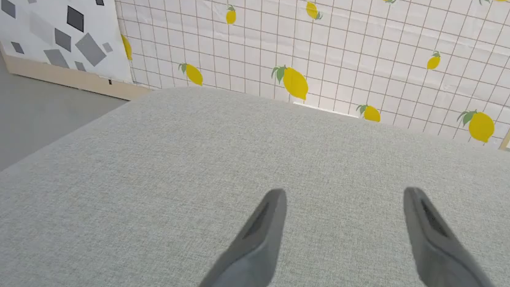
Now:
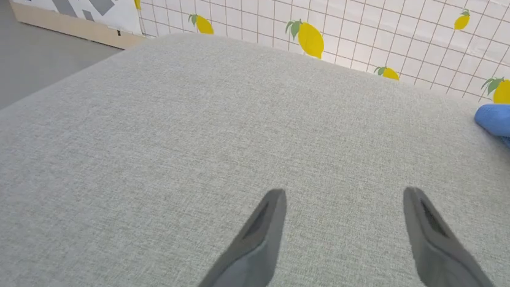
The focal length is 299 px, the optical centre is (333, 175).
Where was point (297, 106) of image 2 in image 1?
[284, 152]
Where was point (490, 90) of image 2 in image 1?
[465, 122]
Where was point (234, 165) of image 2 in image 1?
[229, 211]
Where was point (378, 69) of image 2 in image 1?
[360, 107]
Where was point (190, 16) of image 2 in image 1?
[180, 65]
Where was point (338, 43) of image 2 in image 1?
[321, 85]
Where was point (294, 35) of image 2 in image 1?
[280, 79]
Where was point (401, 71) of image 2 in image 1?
[381, 108]
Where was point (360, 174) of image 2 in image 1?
[342, 213]
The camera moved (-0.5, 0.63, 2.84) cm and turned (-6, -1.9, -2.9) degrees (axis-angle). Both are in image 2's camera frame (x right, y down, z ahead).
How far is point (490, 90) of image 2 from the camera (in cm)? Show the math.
Match in image 1: (465, 122)
Lens distortion: small
Without the rotation = (465, 122) rotated by (6, 1.9, 2.9) degrees = (484, 95)
Parallax in x = 484 - 490 = -6 px, too small to triangulate
Depth by eye ≈ 82.8 cm
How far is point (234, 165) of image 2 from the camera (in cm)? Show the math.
Match in image 1: (229, 211)
Lens distortion: small
Without the rotation = (229, 211) rotated by (6, 1.9, 2.9) degrees = (240, 174)
Parallax in y = 174 - 165 = 9 px, too small to triangulate
Depth by eye ≈ 20.9 cm
